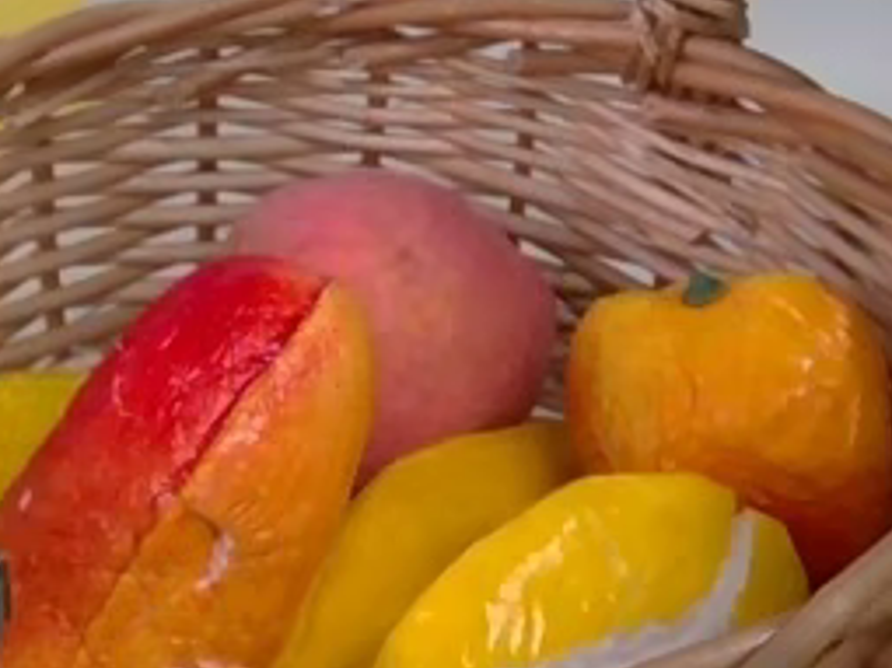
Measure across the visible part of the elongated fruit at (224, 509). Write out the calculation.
True size: about 4.5 cm
Opposite edges: (57, 426), (323, 559)
Size in pixels = sqrt((323 - 57)^2 + (559 - 426)^2) = 297 px
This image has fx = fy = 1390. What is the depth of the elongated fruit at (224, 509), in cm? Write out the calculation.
Depth = focal length * true size / size in pixels = 1390 * 4.5 / 297 = 21.1 cm
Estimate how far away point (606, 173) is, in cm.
26.8
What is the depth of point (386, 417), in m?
0.254
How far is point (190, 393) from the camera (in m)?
0.201
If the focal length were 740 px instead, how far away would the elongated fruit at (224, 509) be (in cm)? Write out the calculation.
Depth = focal length * true size / size in pixels = 740 * 4.5 / 297 = 11.2 cm
